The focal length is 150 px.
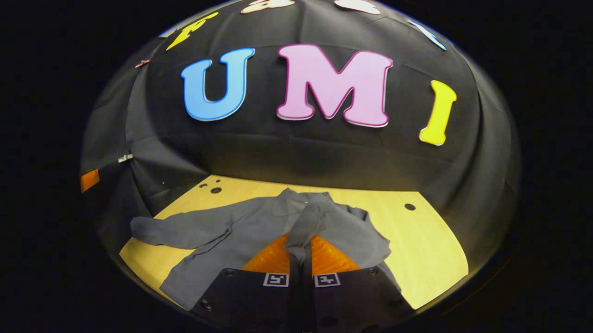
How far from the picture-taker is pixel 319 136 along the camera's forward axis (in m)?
0.472

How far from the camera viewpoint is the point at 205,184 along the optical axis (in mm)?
615

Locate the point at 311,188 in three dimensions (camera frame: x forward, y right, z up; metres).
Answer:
(0.612, 0.056, -0.088)

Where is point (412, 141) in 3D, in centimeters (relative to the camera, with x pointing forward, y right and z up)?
(42.5, 42.7, 12.1)

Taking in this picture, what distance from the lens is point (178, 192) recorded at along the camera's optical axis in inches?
24.99

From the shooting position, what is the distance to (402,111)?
370 millimetres

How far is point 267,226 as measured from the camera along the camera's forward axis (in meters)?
0.407

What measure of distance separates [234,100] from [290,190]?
1.399 ft

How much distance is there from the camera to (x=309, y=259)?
0.086m

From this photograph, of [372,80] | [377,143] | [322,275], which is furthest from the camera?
[377,143]

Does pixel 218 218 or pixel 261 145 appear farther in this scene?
pixel 261 145

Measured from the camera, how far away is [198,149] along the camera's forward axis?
0.548 m

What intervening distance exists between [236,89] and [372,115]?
43.9 centimetres

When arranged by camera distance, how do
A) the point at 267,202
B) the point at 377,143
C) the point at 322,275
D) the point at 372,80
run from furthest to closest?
1. the point at 267,202
2. the point at 377,143
3. the point at 372,80
4. the point at 322,275

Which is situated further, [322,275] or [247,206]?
[247,206]

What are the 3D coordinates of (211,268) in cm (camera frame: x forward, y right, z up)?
(23.3, -20.5, -26.6)

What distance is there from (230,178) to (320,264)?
692mm

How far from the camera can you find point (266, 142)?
0.507 meters

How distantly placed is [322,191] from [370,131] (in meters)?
0.324

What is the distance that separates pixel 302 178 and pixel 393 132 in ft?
1.331

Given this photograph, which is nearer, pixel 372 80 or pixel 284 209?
pixel 372 80

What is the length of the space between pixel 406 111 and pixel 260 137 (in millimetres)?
524

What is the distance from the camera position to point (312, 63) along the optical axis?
1.068 ft
